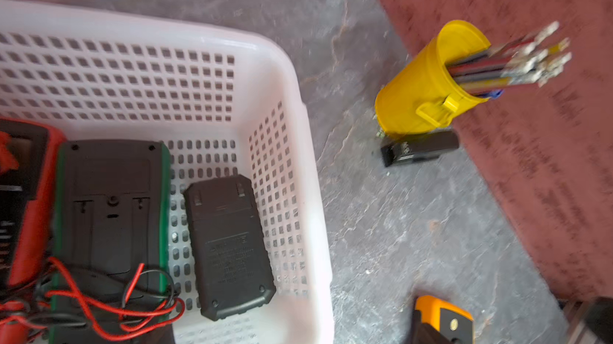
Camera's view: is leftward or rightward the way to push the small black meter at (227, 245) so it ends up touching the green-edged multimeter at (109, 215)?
Leftward.
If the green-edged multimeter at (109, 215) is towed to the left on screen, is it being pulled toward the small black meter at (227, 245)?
No.
